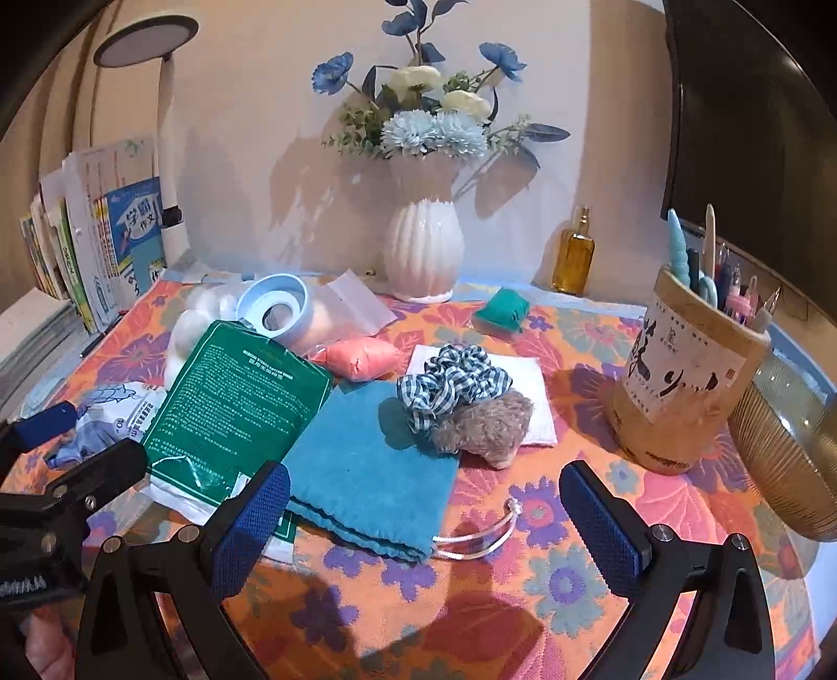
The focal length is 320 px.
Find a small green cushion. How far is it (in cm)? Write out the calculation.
Pixel: (502, 312)
Edges: (488, 301), (524, 319)
Size in pixels = sqrt((524 - 488)**2 + (319 - 301)**2) = 40 px
True size ~ 3.9 cm
Distance from the camera = focal length * true size / size in pixels = 320 * 3.9 / 40 = 31.2 cm
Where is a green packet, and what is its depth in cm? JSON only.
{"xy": [230, 403], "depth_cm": 15.5}
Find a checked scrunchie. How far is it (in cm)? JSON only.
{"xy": [450, 382], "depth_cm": 17.8}
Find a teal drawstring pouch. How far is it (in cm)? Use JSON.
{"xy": [366, 471], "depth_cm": 16.4}
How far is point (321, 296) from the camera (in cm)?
28.6
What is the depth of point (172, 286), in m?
0.355
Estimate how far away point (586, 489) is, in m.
0.086
